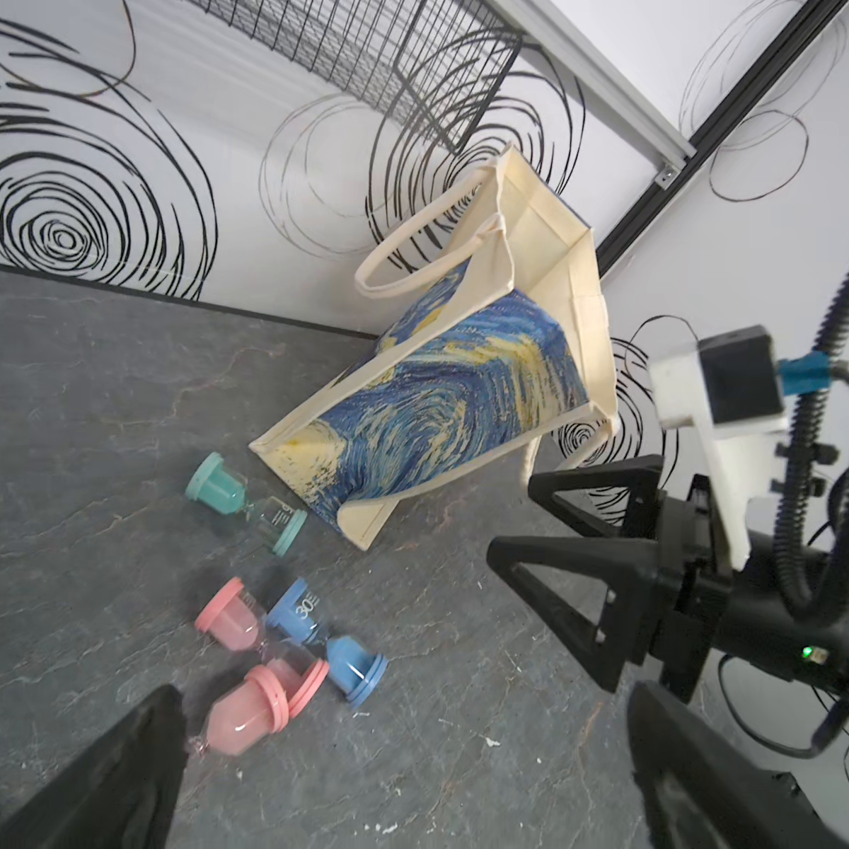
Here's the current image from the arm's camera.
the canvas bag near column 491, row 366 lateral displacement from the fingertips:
2.9 inches to the right.
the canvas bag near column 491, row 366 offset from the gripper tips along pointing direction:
12.4 inches.
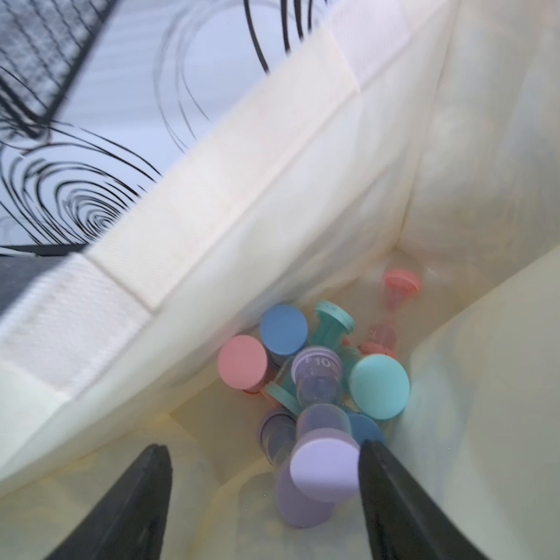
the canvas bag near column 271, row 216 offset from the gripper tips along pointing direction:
3.1 inches.
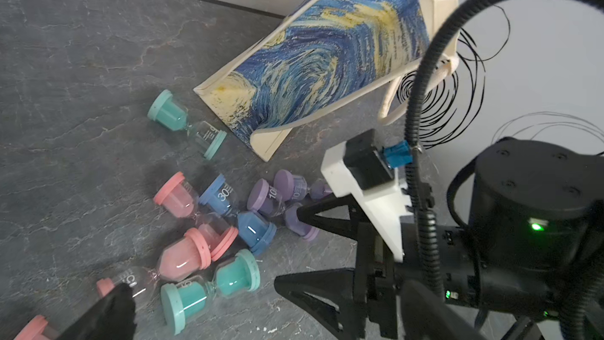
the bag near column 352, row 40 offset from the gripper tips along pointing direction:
11.1 inches.
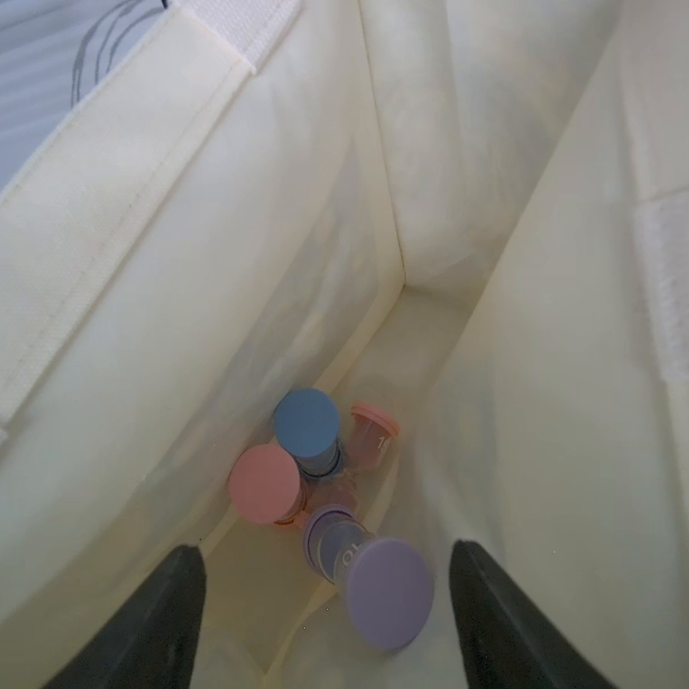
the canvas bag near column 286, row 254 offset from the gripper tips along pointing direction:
4.5 inches.
